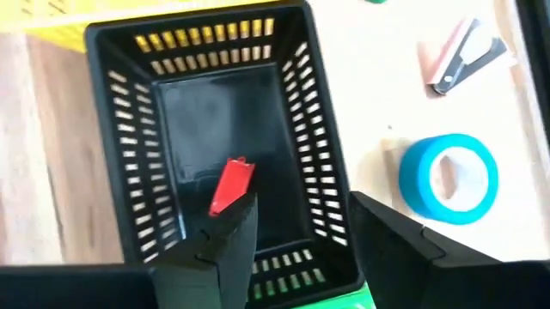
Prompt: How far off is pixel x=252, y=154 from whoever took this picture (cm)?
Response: Maybe 18.9 cm.

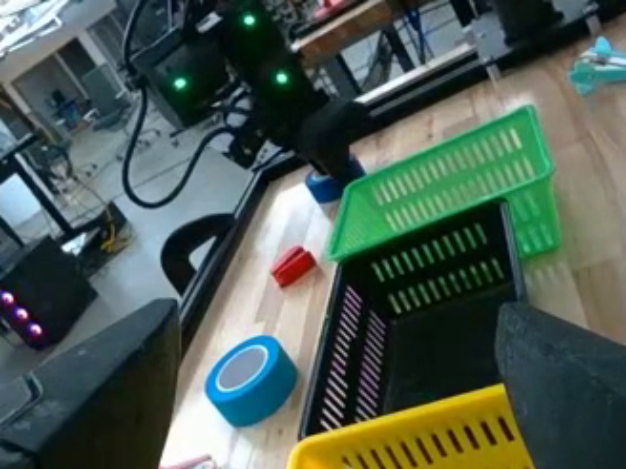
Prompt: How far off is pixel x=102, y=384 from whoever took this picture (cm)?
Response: Maybe 7.3 cm.

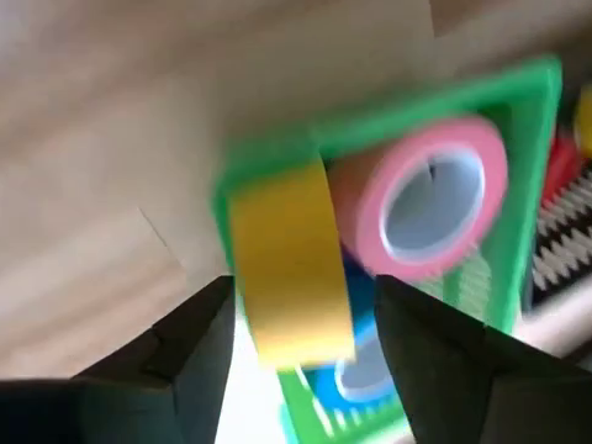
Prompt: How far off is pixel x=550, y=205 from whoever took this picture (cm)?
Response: Maybe 23.2 cm.

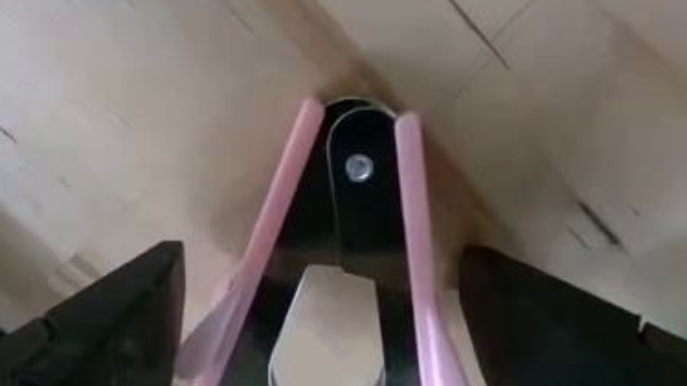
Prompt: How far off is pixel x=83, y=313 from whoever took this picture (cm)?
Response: Maybe 7.2 cm.

